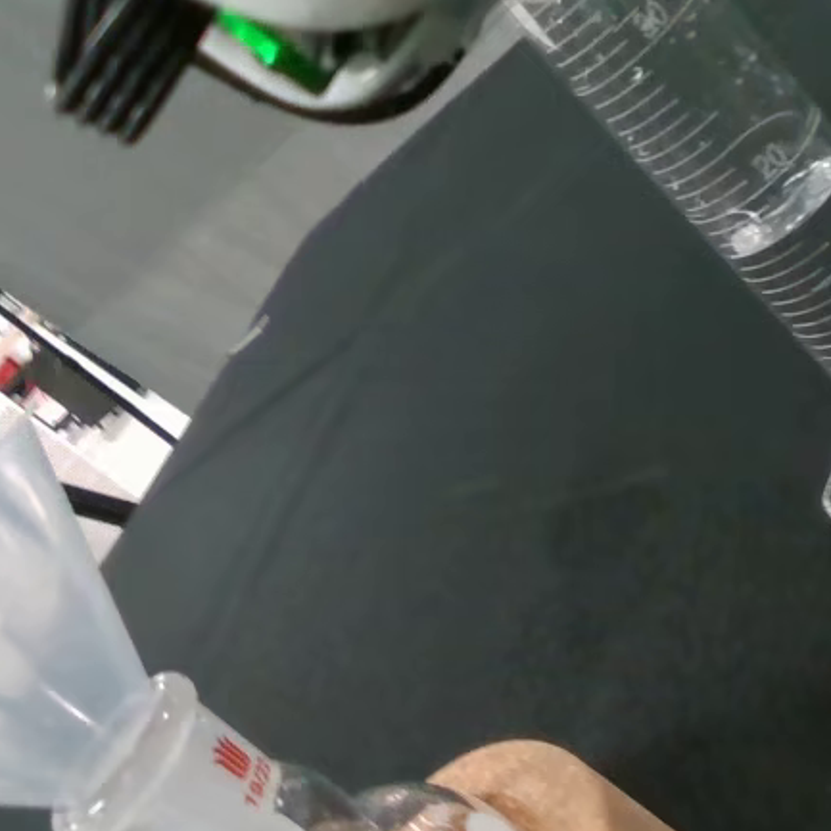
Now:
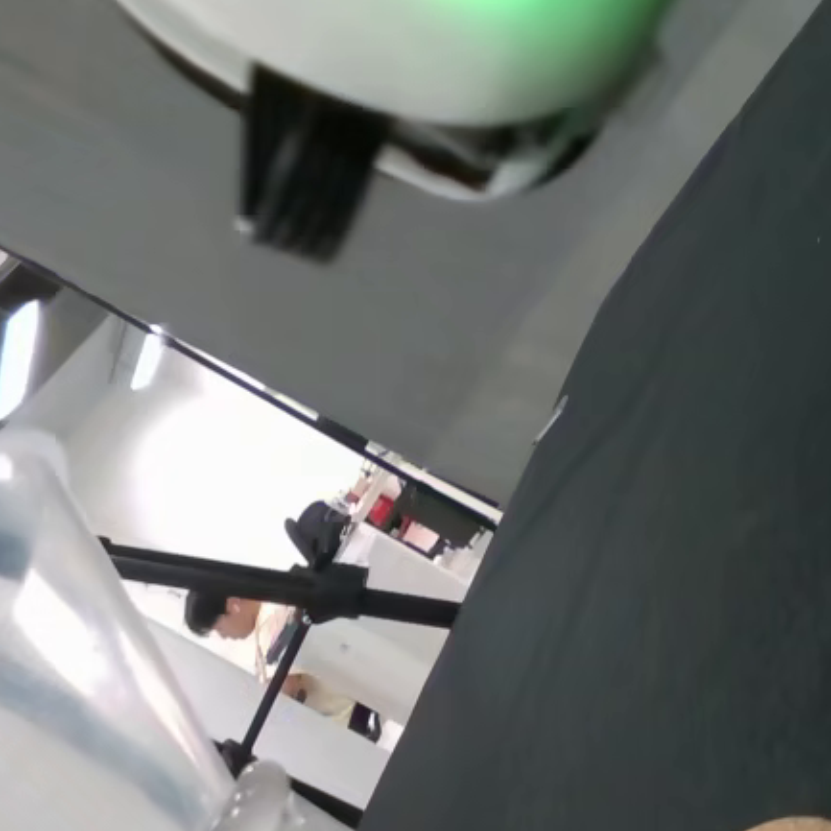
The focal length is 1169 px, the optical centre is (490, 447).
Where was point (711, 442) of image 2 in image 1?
[430, 407]
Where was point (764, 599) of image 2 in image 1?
[475, 559]
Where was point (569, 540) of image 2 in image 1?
[272, 463]
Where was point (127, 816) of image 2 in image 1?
[93, 708]
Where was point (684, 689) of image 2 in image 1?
[395, 622]
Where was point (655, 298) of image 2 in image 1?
[375, 245]
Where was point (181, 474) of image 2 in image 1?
out of view
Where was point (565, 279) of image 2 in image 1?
[261, 179]
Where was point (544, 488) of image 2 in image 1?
[242, 404]
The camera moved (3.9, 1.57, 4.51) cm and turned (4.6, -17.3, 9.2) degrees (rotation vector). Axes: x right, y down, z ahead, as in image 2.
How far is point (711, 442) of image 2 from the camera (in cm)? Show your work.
Same point in image 1: (430, 407)
Lens distortion: small
Without the rotation = (430, 407) rotated by (-4.6, 17.3, -9.2) degrees = (790, 483)
Shift in x = 790 - 711 = 79 px
Pixels from centre = 790 - 490 = 300 px
Depth = (focal length · move right - pixels from centre · move ahead) / shift = (1169 · 3.9 - 300 · 4.51) / 79 = (4559.1 - 1353) / 79 = 3206.1 / 79 = 40.6 cm
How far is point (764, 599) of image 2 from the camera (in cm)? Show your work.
Same point in image 1: (475, 559)
Lens distortion: small
Without the rotation = (475, 559) rotated by (-4.6, 17.3, -9.2) degrees = (866, 634)
Shift in x = 866 - 764 = 102 px
Pixels from centre = 866 - 490 = 376 px
Depth = (focal length · move right - pixels from centre · move ahead) / shift = (1169 · 3.9 - 376 · 4.51) / 102 = (4559.1 - 1695.76) / 102 = 2863.34 / 102 = 28.1 cm
